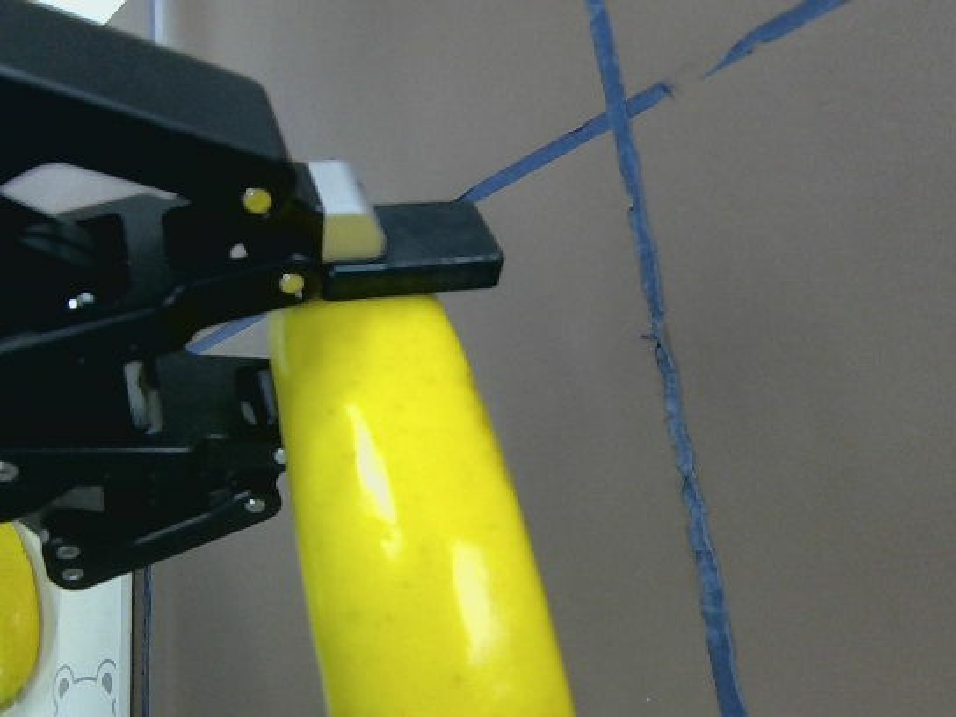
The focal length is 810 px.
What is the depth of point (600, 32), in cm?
39.0
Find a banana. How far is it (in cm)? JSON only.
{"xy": [450, 707], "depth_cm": 11.6}
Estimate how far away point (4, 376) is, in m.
0.14
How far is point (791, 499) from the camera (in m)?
0.30
